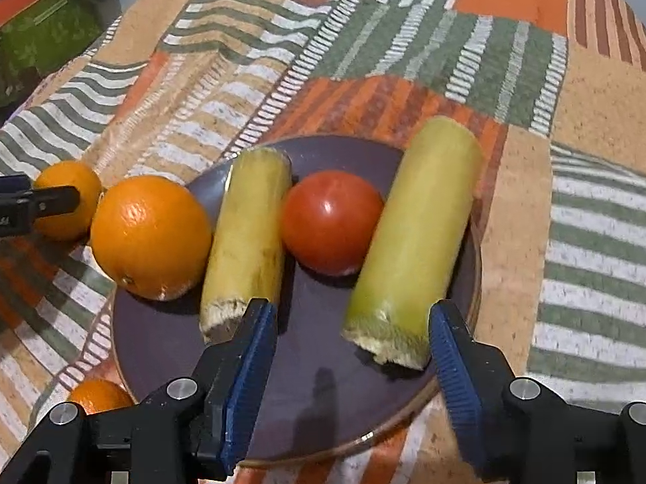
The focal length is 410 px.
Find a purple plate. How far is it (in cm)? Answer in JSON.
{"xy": [329, 402], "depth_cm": 15.4}
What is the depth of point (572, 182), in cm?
21.9
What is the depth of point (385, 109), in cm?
28.3
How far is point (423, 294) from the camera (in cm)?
15.1
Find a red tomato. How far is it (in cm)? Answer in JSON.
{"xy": [329, 213], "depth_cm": 17.8}
